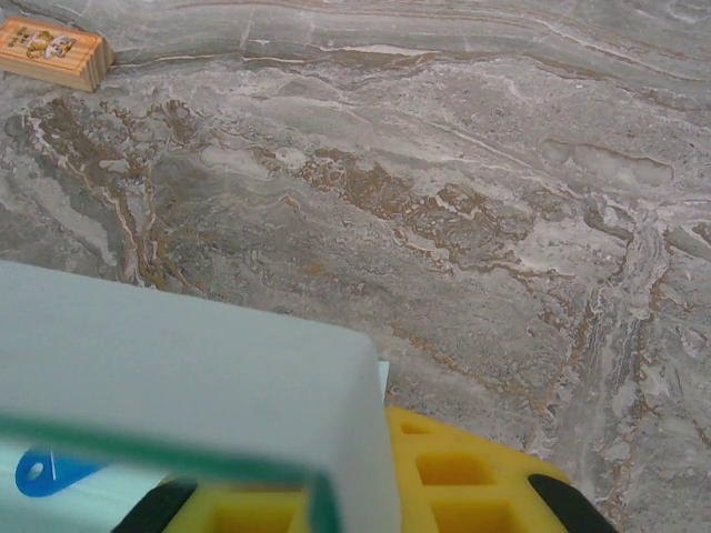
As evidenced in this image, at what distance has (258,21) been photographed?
0.885ft

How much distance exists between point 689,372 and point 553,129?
0.139 metres

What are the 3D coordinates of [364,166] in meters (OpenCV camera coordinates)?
(0.004, -0.054, 0.230)

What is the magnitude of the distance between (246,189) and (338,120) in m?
0.065

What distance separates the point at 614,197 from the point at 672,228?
0.031 meters

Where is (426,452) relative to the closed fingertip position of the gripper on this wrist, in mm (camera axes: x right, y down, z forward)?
(10, -5, -22)

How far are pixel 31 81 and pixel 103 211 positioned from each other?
0.345ft

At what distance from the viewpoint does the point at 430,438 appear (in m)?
0.076

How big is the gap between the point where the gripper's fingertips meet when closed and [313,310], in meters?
0.110

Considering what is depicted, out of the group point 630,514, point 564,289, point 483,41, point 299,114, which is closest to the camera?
point 630,514

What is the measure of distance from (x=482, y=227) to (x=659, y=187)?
100 millimetres

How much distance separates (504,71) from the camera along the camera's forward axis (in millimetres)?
256

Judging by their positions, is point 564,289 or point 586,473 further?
point 564,289

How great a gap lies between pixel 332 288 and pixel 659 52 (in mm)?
249

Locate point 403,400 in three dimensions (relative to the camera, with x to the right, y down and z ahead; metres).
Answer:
(0.020, 0.057, 0.186)

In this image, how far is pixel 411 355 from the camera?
0.193 meters

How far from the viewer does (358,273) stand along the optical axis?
0.680 feet

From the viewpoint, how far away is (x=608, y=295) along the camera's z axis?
0.204 metres

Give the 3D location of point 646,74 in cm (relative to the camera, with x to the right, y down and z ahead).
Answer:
(17.2, -11.4, 25.6)

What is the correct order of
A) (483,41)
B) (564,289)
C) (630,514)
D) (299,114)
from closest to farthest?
(630,514) → (564,289) → (299,114) → (483,41)

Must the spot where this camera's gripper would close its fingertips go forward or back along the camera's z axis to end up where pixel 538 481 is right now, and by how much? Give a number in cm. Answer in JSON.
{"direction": "back", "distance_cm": 3.2}

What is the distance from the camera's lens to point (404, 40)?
0.265 meters

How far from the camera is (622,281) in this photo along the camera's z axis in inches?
8.14

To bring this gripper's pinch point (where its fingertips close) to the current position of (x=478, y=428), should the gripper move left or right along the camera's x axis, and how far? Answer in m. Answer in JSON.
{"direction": "right", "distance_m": 0.050}

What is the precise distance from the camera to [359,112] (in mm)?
244

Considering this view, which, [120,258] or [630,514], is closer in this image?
[630,514]
